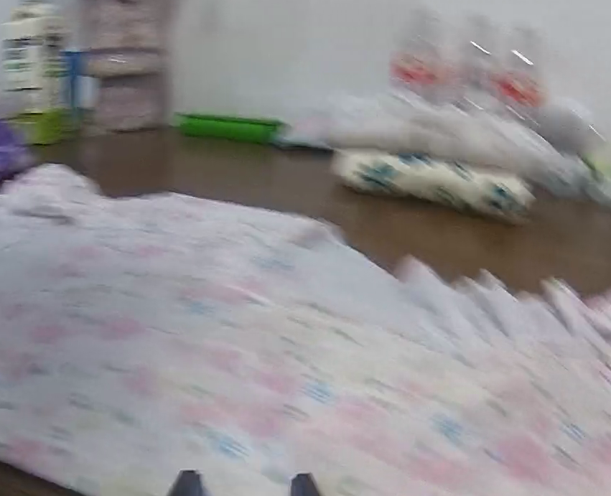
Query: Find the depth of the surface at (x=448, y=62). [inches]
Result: about 28.0 inches
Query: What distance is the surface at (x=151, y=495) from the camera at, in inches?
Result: about 6.3 inches
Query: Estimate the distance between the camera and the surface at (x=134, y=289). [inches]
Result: about 11.5 inches
